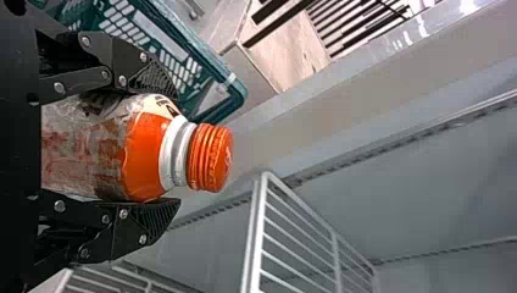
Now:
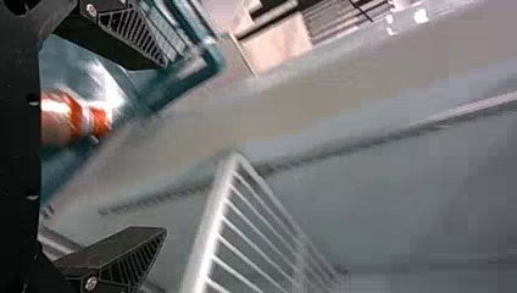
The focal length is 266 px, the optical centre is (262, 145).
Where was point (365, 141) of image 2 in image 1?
[383, 146]
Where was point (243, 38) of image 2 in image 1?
[250, 45]
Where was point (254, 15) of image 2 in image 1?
[256, 18]
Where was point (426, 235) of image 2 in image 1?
[457, 222]
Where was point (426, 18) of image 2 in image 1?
[426, 33]
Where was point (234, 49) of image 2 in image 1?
[244, 58]
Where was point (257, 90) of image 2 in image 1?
[278, 115]
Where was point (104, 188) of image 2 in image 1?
hidden
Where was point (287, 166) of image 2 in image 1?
[313, 176]
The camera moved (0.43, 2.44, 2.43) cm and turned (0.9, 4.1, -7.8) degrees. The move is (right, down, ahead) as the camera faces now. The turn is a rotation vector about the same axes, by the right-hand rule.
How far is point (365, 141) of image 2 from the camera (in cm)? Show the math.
Same point in image 1: (383, 146)
Lens distortion: small
Corrected for the turn = (383, 146) rotated by (-0.9, -4.1, 7.8) degrees = (359, 165)
Shift in y = 165 - 141 = 24 px
Pixels from centre = 165 - 145 = 20 px
Depth = (focal length × move down - pixels from centre × move ahead) / shift = (266 × 2.44 - 20 × 2.43) / 24 = (649.04 - 48.6) / 24 = 600.44 / 24 = 25.0 cm
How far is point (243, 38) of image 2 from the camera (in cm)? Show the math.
Same point in image 1: (250, 45)
Lens distortion: small
Corrected for the turn = (250, 45) rotated by (-0.9, -4.1, 7.8) degrees = (244, 47)
Shift in y = 47 - 38 = 9 px, too small to triangulate
Estimated depth ≈ 98.2 cm
